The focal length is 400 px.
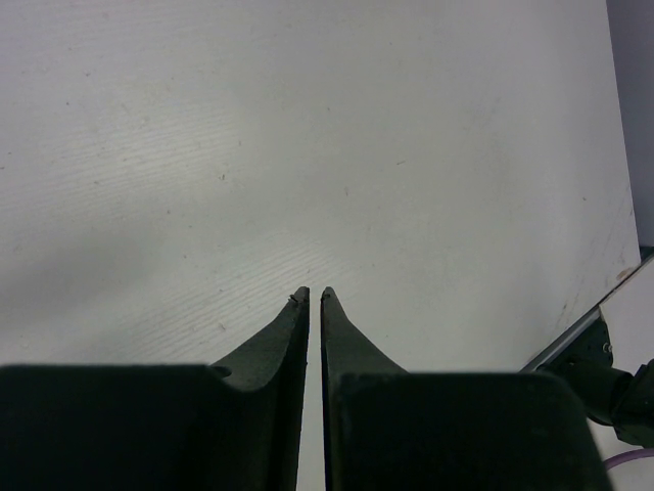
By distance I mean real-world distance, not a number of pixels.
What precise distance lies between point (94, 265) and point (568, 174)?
1.674 ft

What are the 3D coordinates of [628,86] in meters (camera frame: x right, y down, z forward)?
(0.413, -0.227, 0.551)

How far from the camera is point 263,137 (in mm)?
289

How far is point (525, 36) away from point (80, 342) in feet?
1.662

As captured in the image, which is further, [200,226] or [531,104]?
[531,104]

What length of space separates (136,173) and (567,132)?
0.482 metres

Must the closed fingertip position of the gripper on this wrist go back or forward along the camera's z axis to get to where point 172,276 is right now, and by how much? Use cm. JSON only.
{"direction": "forward", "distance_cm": 11.4}

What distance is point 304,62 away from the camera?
302 mm

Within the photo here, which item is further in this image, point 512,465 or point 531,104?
point 531,104

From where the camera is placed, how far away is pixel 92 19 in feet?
0.762

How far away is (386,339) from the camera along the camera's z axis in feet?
1.165

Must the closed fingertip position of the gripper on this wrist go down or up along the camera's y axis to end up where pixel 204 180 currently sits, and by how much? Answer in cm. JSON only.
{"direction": "up", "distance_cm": 7.1}

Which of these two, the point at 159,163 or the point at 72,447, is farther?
the point at 159,163

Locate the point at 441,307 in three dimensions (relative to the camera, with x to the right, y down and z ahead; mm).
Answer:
(105, 57, 387)

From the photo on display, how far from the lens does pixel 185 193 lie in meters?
0.264

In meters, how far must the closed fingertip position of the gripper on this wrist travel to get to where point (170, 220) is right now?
0.155

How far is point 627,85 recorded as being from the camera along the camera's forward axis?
0.551m

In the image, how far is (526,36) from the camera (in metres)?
0.436

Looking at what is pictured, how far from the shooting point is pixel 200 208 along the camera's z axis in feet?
0.883

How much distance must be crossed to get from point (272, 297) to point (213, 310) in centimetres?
4.4

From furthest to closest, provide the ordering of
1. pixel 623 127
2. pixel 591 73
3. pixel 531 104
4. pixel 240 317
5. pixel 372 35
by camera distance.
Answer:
pixel 623 127 > pixel 591 73 > pixel 531 104 > pixel 372 35 > pixel 240 317

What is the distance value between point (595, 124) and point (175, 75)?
51.5cm

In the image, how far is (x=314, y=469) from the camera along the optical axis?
0.219ft

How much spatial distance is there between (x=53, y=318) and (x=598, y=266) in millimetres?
603

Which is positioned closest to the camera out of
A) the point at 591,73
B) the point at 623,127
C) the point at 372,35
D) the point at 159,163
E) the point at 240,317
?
the point at 159,163

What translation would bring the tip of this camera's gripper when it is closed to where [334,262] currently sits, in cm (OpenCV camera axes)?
(0.9, -1.3, 17.6)

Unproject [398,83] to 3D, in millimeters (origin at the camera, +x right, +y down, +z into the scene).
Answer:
(56, -145, 348)
